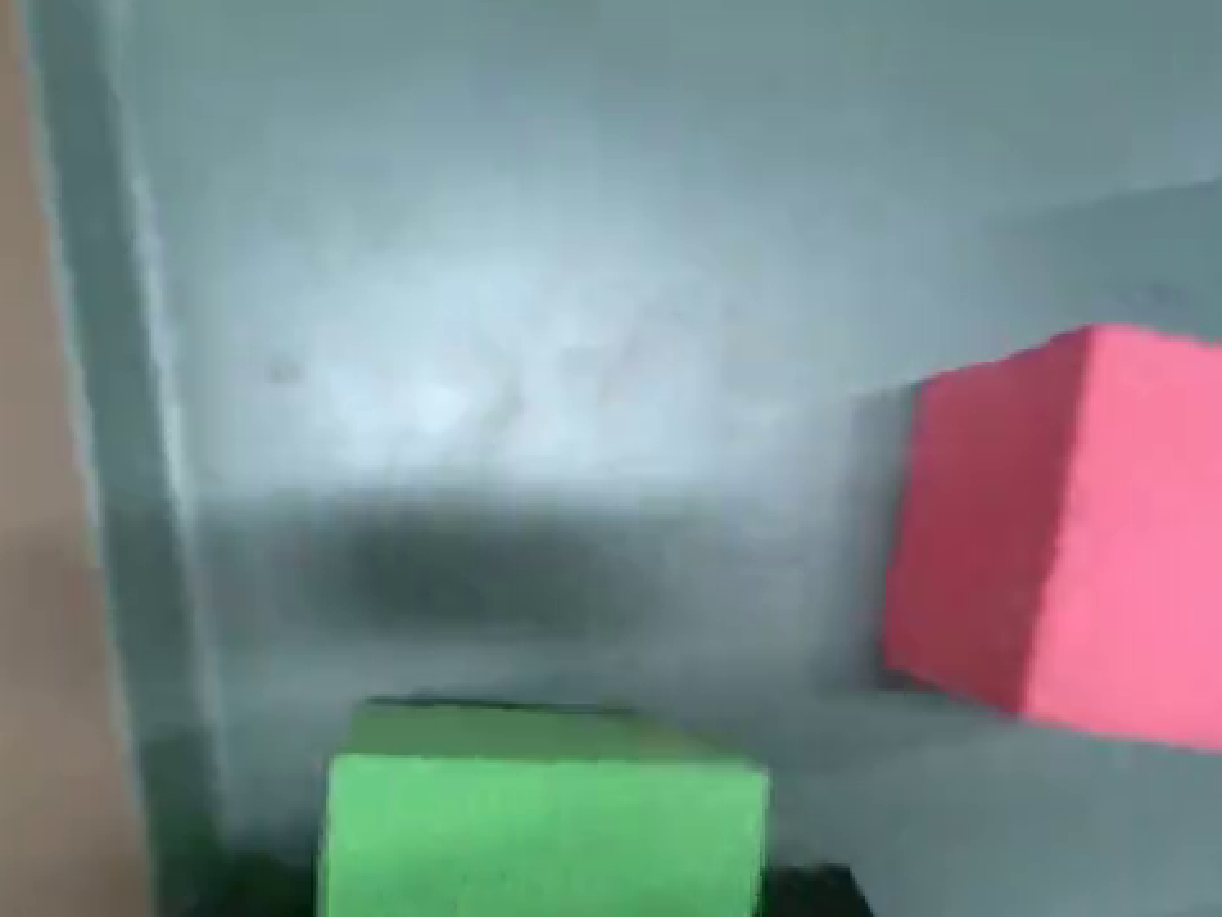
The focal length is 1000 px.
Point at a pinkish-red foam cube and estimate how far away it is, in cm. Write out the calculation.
Position in the image: (1159, 535)
Edge pixels: (1125, 735), (1192, 342)
Apparent size = sqrt((1192 - 1125)^2 + (735 - 342)^2) = 399 px
Real size ≈ 5.8 cm
Distance from the camera = focal length * real size / apparent size = 1000 * 5.8 / 399 = 14.5 cm
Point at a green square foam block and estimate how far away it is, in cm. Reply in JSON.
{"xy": [537, 874], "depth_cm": 12.4}
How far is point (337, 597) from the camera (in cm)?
19.5
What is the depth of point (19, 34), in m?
0.180
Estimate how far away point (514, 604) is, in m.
0.199
